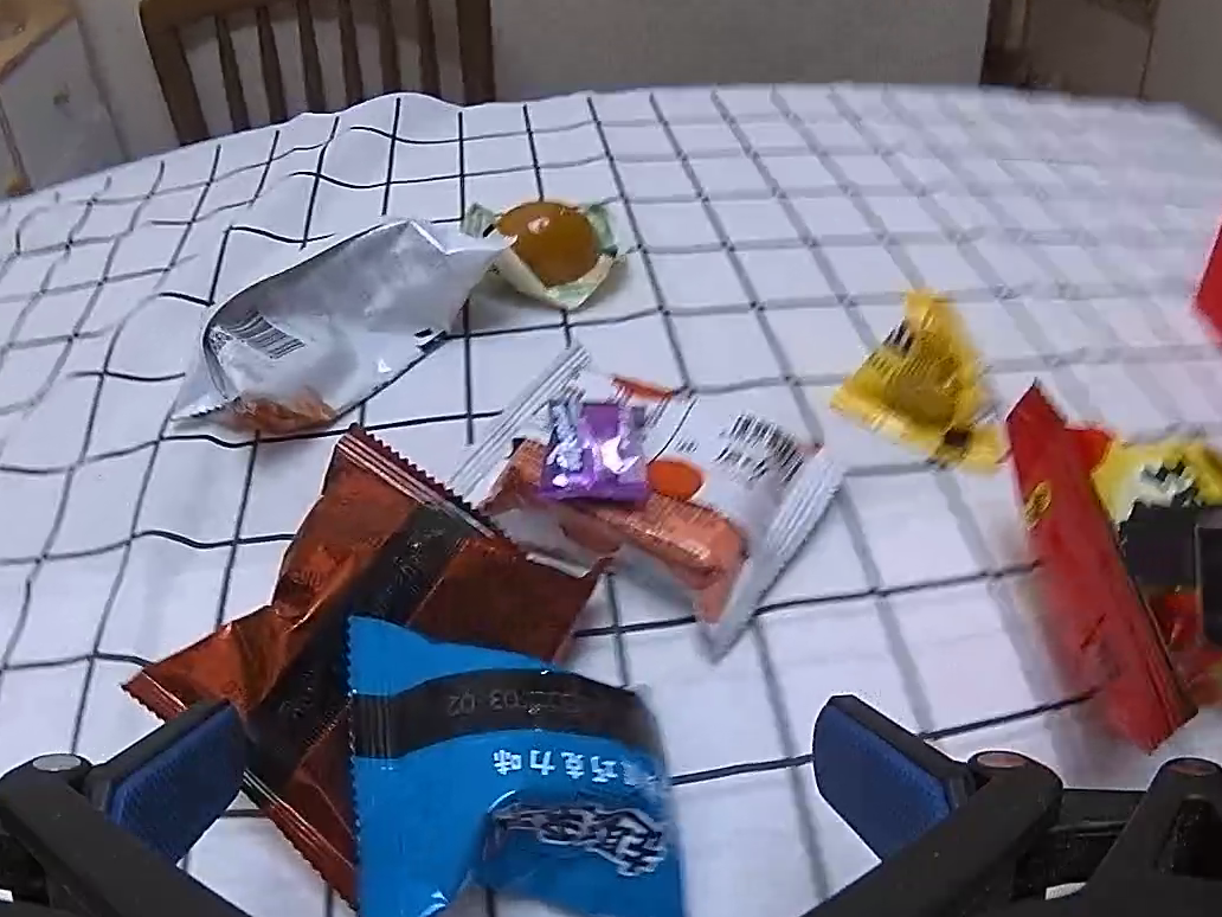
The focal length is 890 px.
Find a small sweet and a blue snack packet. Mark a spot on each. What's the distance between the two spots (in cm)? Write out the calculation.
Small sweet: pixel (918, 385), depth ~ 27.1 cm
Blue snack packet: pixel (503, 770), depth ~ 15.7 cm
Gap across the image ~ 15.8 cm
Depth gap = 27.1 - 15.7 = 11.4 cm
Total distance = sqrt(gap across the image**2 + depth gap**2) = sqrt(15.8**2 + 11.4**2) = 19.5 cm
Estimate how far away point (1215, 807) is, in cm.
7.0
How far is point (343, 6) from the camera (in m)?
0.95
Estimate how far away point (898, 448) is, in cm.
28.0
